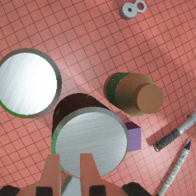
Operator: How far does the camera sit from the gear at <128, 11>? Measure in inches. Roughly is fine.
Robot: about 10 inches
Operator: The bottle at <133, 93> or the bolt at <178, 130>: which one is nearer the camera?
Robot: the bottle
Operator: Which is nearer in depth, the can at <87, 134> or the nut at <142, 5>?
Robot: the can
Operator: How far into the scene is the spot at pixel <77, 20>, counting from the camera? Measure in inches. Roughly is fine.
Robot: about 10 inches
